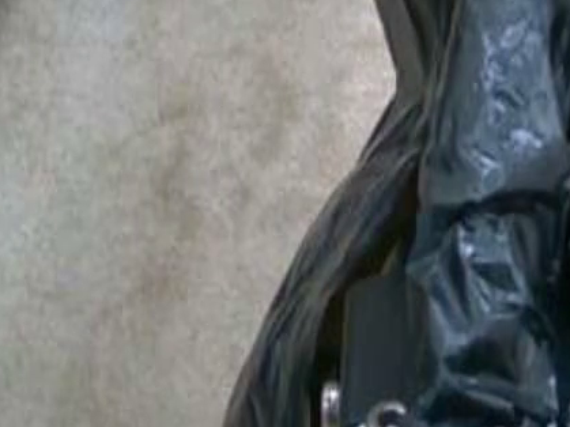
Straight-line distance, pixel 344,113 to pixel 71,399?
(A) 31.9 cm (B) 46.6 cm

A

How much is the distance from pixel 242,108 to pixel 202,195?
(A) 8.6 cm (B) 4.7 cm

A

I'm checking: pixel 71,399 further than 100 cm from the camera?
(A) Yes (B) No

B

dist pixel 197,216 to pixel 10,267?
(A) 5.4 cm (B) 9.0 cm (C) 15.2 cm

C

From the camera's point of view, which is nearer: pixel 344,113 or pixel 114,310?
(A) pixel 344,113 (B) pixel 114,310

B

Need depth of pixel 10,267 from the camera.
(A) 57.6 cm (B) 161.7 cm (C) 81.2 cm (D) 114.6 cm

A

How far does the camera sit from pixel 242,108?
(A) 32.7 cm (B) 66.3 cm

B

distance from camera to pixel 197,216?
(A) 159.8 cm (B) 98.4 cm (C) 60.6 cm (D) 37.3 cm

C

